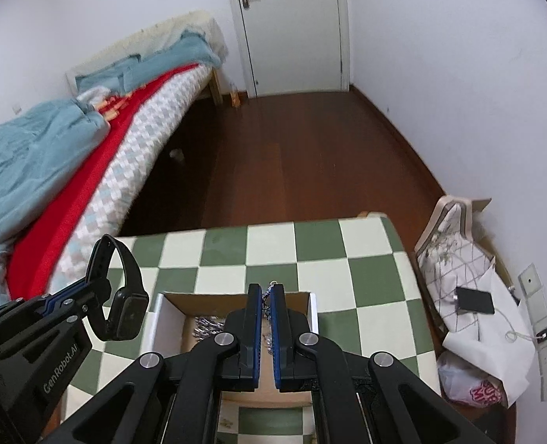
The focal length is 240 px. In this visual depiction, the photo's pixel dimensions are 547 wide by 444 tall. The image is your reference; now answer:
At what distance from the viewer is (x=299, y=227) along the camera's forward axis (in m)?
0.396

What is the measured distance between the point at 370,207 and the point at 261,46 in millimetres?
1619

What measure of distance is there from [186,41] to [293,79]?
98.5cm

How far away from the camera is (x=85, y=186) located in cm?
50.8

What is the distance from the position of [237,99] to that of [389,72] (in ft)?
4.135

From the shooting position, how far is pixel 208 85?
1.850 metres

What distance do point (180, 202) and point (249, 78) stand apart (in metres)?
1.395

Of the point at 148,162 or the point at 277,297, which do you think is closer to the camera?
the point at 277,297

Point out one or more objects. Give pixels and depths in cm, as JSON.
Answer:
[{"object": "box", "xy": [173, 308], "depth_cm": 28.0}, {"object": "smartwatch", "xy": [128, 310], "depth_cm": 13.0}]

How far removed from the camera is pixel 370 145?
1.325 metres

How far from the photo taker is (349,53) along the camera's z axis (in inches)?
65.74

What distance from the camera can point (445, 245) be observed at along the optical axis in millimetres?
589

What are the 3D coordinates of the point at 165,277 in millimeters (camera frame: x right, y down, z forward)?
(-176, 90, 358)

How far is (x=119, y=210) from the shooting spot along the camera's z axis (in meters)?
0.533

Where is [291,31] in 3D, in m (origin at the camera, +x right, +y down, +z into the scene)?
(0.158, -1.565, 1.529)

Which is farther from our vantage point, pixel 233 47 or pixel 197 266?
pixel 233 47

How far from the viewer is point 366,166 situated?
46.97 inches

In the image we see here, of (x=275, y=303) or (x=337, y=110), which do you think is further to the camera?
(x=337, y=110)
